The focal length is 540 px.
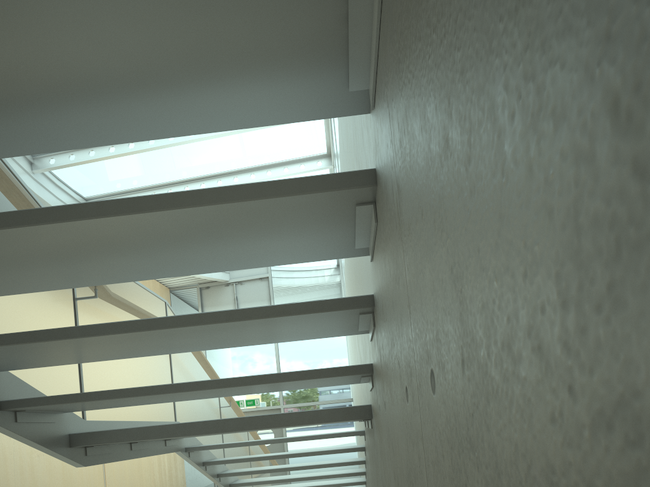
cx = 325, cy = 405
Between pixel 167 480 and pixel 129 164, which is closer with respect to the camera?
pixel 129 164

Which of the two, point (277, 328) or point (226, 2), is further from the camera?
point (277, 328)

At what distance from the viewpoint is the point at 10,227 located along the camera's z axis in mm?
1194

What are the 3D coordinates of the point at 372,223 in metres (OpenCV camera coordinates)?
(0.12, -0.45, 1.32)

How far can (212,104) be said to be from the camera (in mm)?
1073

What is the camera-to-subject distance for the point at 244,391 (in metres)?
2.40

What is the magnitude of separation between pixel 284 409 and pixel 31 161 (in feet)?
27.0

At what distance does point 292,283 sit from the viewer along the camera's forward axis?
14632 millimetres

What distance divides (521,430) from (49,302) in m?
2.82

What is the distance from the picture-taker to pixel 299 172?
9.52 meters

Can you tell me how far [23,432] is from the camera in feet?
7.61

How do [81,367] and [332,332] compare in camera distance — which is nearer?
[332,332]

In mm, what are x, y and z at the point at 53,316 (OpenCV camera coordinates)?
(-1358, -441, 2699)

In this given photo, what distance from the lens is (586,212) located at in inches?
8.8

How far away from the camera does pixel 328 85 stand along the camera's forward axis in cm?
105

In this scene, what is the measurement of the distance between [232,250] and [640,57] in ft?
4.54

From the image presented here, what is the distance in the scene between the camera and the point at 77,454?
2753mm

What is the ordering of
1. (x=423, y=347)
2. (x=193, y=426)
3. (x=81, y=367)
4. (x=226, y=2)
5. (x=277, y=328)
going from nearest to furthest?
1. (x=423, y=347)
2. (x=226, y=2)
3. (x=277, y=328)
4. (x=193, y=426)
5. (x=81, y=367)

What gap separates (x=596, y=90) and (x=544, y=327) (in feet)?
0.36

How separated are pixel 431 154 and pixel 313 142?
370 inches

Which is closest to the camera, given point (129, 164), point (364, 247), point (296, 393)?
point (364, 247)

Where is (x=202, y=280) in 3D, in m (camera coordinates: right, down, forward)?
(-3.30, -3.34, 14.51)

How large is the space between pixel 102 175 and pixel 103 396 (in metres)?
8.21
